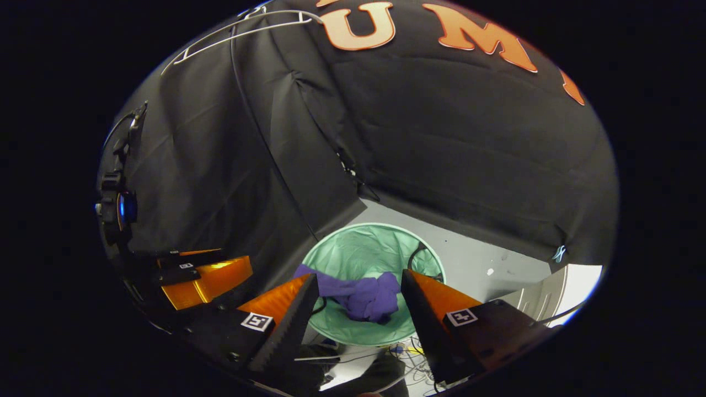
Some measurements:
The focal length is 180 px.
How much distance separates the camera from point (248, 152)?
25.4 inches
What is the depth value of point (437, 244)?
35.0 inches
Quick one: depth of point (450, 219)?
35.1 inches
